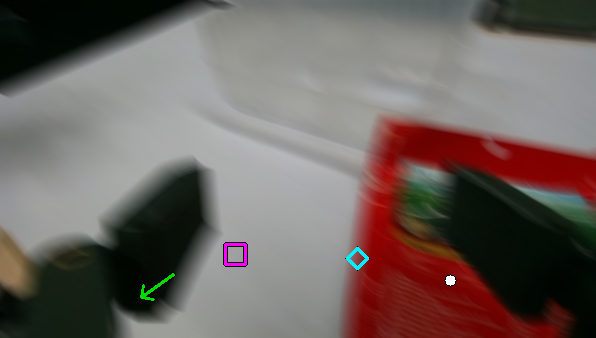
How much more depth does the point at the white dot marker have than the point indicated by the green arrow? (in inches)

3.8 in

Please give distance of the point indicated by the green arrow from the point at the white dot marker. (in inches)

6.1 in

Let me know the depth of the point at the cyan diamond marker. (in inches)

7.0 in

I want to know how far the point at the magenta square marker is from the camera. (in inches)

8.1 in

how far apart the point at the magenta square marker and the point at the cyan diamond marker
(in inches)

3.2 in

